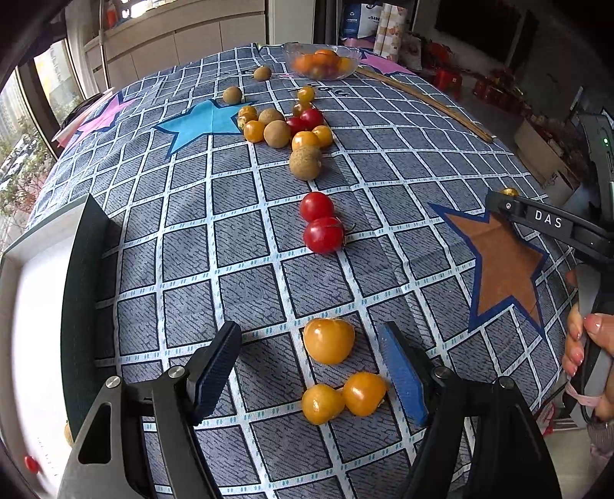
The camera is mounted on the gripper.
> Measure the width of the red cherry tomato seen at <322, 236> from the image. [metres] Just the number.
0.024
> Between the red cherry tomato seen at <322, 236> and the yellow tomato seen at <363, 389>, which is further from where the shot was taken?
red cherry tomato
